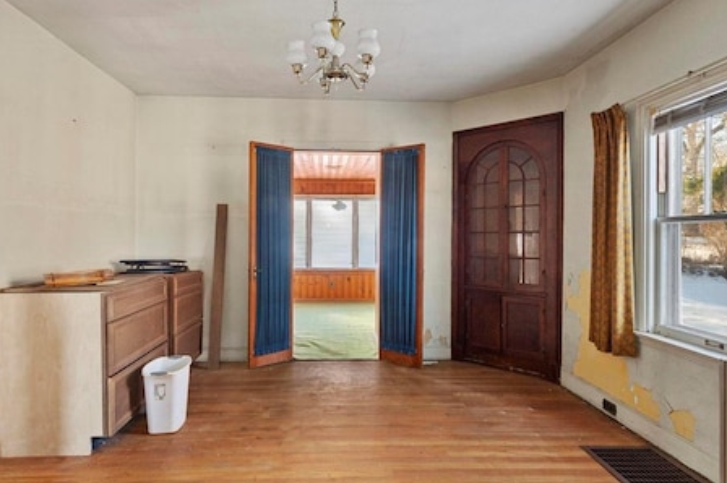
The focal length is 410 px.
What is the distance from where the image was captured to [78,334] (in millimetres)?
2373

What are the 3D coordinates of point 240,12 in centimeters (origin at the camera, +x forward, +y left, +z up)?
(257, 79, 147)

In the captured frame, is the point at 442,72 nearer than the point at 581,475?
No

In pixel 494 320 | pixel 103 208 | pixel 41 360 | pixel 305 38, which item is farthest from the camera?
pixel 494 320

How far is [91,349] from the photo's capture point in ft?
7.85

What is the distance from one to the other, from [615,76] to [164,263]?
4.04m

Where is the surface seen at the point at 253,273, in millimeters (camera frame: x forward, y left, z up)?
(4060, 1095, -309)

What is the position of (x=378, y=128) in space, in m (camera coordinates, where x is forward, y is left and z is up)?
(4.51, -0.16, 1.24)

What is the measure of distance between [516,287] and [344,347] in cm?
210

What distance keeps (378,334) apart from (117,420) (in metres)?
2.62

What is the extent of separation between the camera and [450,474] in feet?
7.62

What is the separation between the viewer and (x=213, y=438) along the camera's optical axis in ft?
8.70

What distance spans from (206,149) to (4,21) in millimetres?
2011

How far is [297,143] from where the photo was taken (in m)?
4.42

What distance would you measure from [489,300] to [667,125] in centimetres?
219

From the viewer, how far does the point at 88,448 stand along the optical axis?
7.92ft

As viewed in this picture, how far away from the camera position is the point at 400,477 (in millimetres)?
2277

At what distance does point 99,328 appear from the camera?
7.87 ft

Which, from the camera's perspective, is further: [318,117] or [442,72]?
[318,117]

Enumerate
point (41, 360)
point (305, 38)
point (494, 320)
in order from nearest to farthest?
point (41, 360), point (305, 38), point (494, 320)

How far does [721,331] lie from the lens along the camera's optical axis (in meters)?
2.44

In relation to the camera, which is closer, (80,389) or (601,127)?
(80,389)

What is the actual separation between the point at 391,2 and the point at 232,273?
9.99 feet
